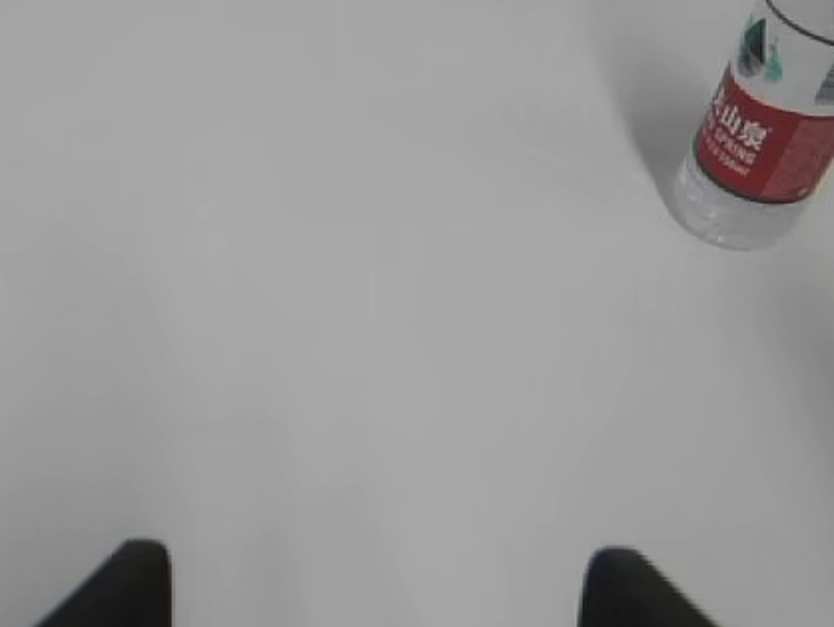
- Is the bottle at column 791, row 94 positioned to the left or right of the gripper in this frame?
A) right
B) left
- A
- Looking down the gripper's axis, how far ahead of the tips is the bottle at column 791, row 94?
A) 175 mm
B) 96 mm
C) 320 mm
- C
